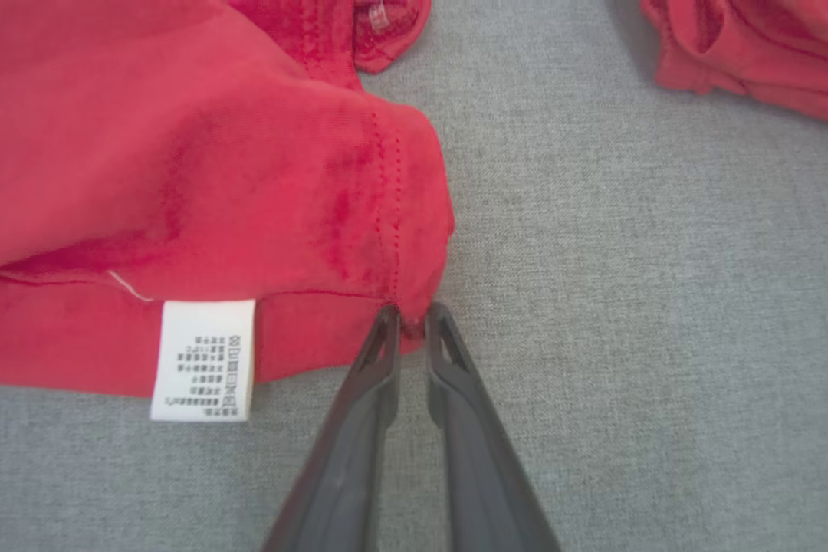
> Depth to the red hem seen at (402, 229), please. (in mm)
101 millimetres
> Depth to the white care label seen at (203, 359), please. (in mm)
101 millimetres
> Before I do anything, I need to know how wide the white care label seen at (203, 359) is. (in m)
0.027 metres
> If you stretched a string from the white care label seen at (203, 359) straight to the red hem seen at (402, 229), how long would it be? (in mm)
65 millimetres
